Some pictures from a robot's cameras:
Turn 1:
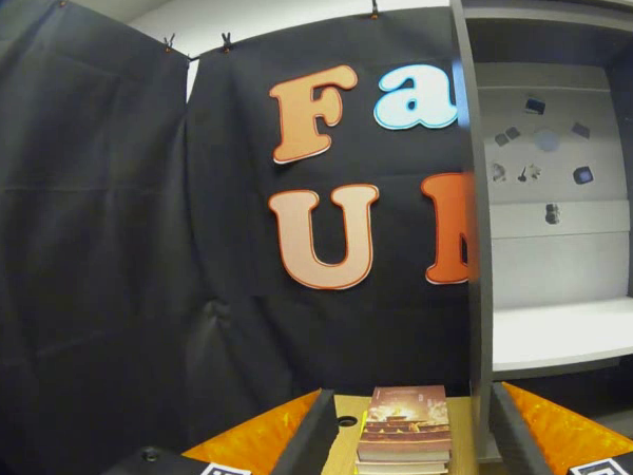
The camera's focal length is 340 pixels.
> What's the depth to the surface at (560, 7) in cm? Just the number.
31.2
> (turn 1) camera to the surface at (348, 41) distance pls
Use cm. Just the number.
95.8
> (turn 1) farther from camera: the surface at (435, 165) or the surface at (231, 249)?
surface at (231, 249)
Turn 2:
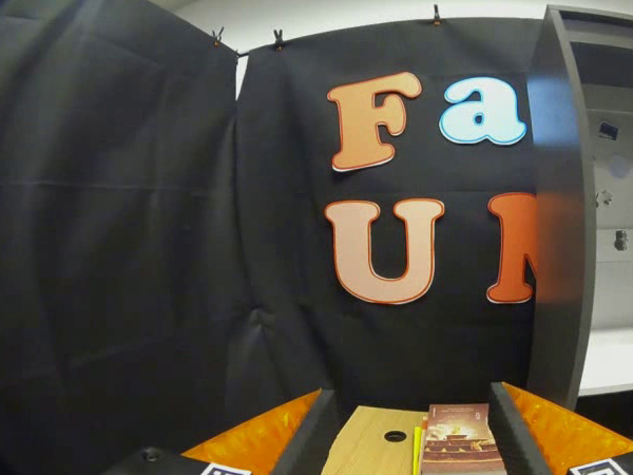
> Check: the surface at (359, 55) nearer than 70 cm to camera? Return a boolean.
False
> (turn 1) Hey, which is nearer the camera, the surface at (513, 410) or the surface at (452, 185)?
surface at (513, 410)
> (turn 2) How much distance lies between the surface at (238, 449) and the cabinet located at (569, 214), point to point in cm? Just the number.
48.3
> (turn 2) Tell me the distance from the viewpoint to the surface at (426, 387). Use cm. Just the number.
83.7
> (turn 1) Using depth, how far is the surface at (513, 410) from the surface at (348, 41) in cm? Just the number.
118.9
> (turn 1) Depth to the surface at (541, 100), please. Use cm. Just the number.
56.0
